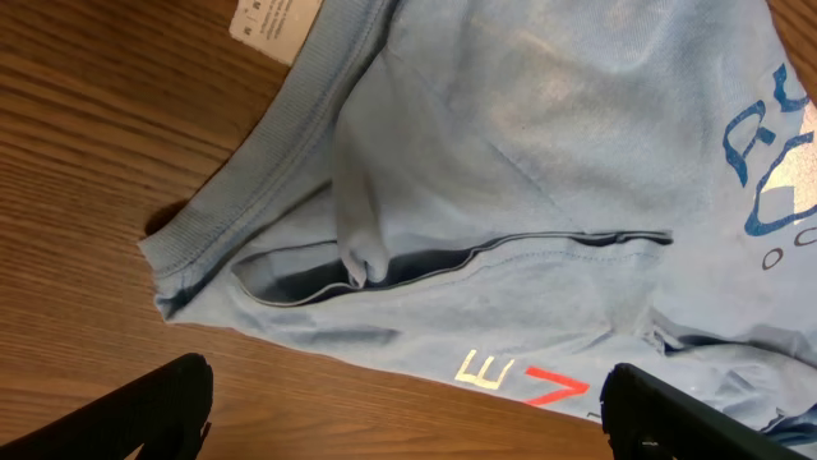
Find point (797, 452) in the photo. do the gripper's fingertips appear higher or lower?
higher
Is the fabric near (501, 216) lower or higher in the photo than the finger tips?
higher
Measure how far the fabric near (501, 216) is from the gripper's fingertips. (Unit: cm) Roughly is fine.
10 cm
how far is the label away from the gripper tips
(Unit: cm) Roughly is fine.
12 cm
